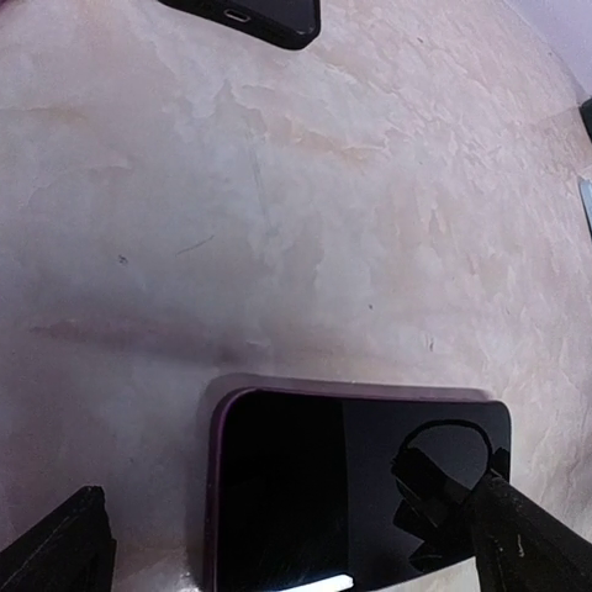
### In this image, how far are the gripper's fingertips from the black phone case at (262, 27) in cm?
16.8

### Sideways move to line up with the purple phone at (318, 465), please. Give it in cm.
right 0.9

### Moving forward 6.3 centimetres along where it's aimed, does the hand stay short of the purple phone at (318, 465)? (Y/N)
N

